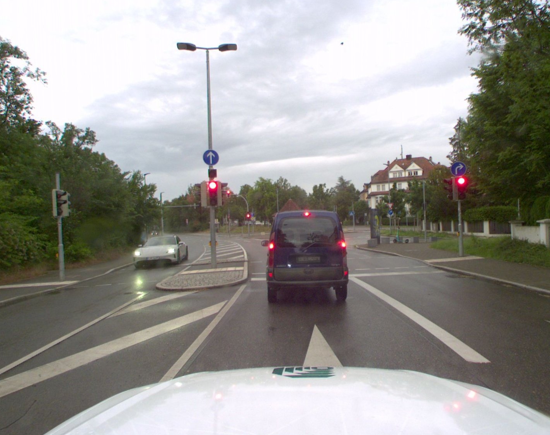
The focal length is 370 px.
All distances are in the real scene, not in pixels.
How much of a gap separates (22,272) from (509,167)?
2032 centimetres

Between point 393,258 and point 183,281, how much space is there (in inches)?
357

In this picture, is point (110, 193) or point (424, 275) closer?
point (424, 275)

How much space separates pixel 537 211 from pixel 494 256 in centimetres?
219

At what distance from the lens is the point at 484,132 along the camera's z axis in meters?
15.3

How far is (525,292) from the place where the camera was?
7.59 meters

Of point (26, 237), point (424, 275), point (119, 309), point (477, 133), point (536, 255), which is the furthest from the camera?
point (26, 237)

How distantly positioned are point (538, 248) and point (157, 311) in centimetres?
1191

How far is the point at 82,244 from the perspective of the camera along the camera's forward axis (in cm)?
1991

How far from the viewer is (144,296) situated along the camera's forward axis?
29.5ft

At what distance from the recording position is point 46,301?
9.41 metres

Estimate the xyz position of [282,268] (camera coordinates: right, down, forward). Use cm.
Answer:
(17, 96, 710)

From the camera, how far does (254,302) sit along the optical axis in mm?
7242

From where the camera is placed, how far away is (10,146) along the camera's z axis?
25555 mm

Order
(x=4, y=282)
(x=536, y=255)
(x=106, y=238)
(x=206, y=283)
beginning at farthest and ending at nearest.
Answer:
(x=106, y=238) > (x=4, y=282) > (x=536, y=255) > (x=206, y=283)

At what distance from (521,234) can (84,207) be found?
2170 cm

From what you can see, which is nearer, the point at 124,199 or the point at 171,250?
the point at 171,250

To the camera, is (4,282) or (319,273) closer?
(319,273)

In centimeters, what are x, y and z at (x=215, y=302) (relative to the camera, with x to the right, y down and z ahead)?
(-118, 172, 774)

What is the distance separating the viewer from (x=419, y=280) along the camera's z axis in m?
9.58

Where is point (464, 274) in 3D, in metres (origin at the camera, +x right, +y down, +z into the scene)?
(5.41, 1.61, 10.29)

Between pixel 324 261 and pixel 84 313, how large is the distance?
4.87 m

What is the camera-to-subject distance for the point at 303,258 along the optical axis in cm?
711
